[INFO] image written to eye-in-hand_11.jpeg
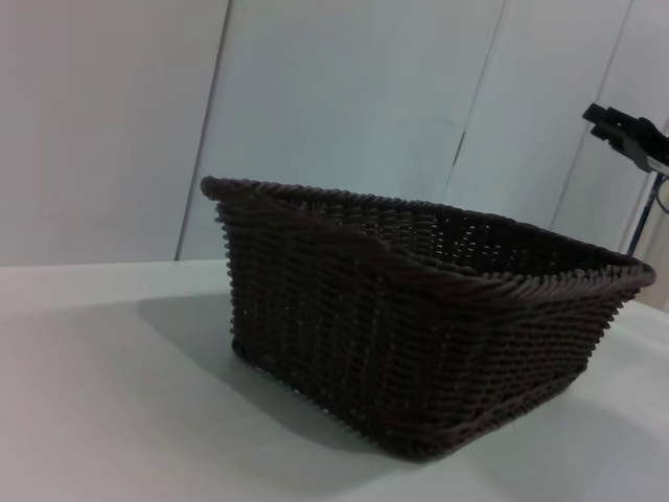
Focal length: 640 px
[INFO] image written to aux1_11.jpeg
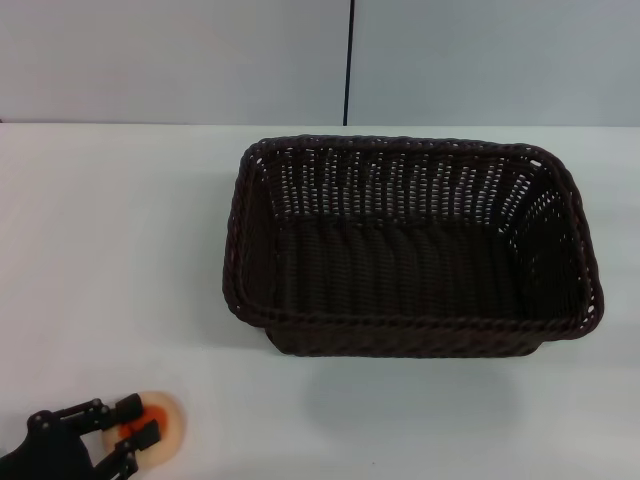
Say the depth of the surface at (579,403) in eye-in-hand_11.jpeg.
Around 488 mm

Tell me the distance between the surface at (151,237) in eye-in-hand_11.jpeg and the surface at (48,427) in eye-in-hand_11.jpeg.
Around 254 mm

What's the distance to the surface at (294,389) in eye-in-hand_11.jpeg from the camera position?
Around 382 mm

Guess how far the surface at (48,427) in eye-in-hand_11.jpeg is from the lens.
Around 292 mm

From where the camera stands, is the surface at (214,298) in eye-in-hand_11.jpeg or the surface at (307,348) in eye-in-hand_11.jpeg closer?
The surface at (307,348) in eye-in-hand_11.jpeg

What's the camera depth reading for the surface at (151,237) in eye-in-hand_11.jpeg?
Around 528 mm

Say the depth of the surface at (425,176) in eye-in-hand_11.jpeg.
Around 699 mm

